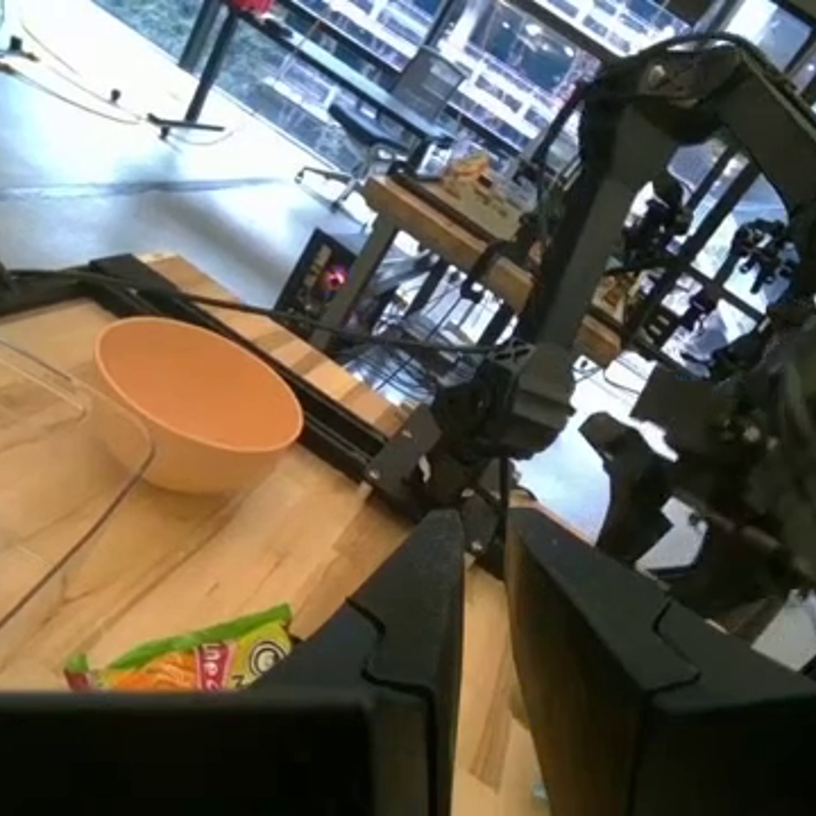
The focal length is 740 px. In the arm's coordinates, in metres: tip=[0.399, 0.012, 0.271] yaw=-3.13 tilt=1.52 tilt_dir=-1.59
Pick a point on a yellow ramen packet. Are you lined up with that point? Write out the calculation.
Yellow ramen packet: pixel (223, 656)
Where the gripper would land, going straight down: below the image
Error right in the image ≈ 0.002 m
Error up in the image ≈ 0.197 m
Image right, in the arm's axes = (cos(yaw), sin(yaw)) = (cos(-3.13), sin(-3.13)) = (-1.000, -0.012)
Image up, in the arm's axes = (-sin(yaw), cos(yaw)) = (0.012, -1.000)
Move = error right × image right + error up × image up = 0.002 × (-1.000, -0.012) + 0.197 × (0.012, -1.000) = (0.000, -0.197) m
Target = tip + move = (0.399, 0.012) + (0.000, -0.197) = (0.399, -0.185) m
Length of the move = √(0.000² + (-0.197)²) = 0.197 m
Lined up (within 0.02 m)? 0.197 ≥ 0.02, so no
